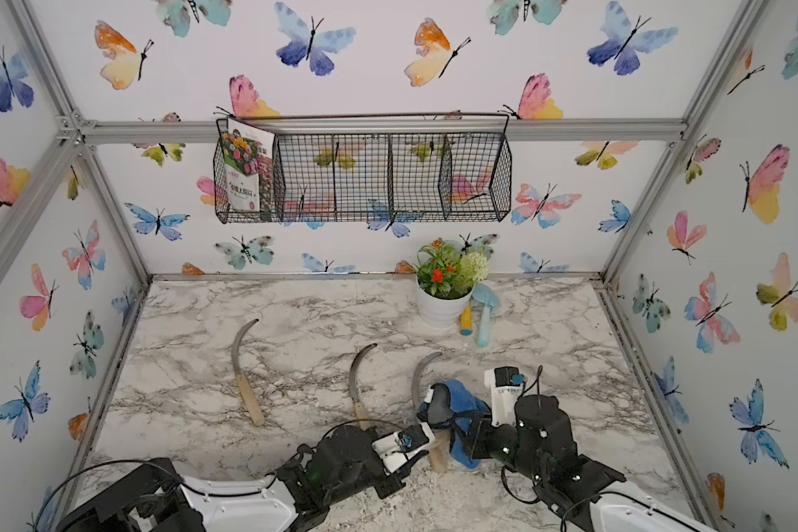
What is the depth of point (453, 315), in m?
1.11
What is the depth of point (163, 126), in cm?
95.2
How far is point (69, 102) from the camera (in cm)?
91.3
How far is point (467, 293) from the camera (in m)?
1.05
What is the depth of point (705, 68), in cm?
88.2
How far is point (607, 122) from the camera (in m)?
0.96
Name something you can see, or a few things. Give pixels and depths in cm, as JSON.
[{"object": "white pot with plant", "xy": [446, 279], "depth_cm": 102.7}, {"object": "seed packet in basket", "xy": [244, 148], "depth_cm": 89.4}]
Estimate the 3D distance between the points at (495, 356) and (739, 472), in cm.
46.4
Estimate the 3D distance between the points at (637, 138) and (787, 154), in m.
0.29
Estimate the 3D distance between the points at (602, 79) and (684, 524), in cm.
76.6
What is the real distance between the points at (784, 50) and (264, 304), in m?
1.05
